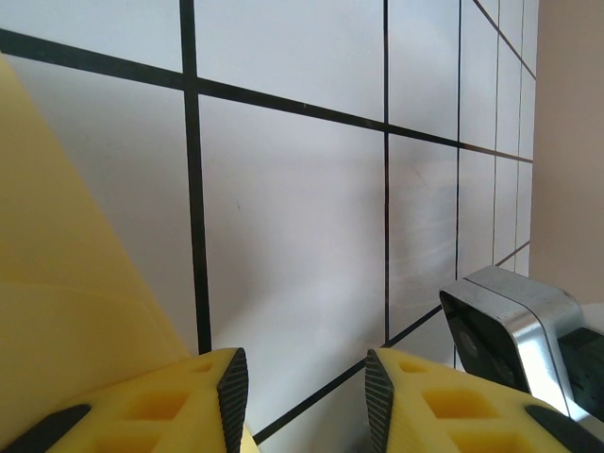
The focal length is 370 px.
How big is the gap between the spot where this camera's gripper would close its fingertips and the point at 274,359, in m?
0.025

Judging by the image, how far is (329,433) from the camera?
0.142 metres

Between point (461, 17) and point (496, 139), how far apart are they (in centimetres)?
11.9

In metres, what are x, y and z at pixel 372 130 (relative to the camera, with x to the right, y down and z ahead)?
(0.030, -0.041, 0.155)

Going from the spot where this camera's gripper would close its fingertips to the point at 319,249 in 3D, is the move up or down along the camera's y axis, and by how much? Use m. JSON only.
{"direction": "up", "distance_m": 0.027}

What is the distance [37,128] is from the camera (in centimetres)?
6.6

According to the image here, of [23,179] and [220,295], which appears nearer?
[23,179]

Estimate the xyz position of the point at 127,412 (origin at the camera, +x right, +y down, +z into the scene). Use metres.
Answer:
(-0.031, 0.033, 0.066)

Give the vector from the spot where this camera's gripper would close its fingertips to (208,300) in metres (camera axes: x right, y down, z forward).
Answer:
(-0.025, -0.016, 0.002)

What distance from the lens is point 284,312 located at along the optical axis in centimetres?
11.9

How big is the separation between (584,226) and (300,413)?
52.9 cm

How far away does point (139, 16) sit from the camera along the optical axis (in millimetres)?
79

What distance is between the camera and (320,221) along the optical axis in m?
0.131

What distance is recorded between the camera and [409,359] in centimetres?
8.2

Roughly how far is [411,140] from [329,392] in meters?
0.124

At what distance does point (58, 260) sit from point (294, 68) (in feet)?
0.283

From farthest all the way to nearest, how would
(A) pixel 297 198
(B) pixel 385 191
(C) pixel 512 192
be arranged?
(C) pixel 512 192, (B) pixel 385 191, (A) pixel 297 198

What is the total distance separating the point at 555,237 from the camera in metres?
0.510

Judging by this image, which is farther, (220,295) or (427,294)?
(427,294)

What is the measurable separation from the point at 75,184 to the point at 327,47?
0.096 metres

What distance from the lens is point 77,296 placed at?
0.071 metres

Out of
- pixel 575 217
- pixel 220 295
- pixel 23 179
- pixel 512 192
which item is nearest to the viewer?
pixel 23 179

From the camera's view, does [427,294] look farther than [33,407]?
Yes

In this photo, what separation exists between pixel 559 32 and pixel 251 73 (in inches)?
21.87

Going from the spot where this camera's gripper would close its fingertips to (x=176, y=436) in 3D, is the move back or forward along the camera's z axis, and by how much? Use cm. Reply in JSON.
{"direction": "back", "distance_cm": 3.8}

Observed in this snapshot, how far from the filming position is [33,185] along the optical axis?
65 millimetres

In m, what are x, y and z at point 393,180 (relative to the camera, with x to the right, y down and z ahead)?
(0.043, -0.022, 0.172)
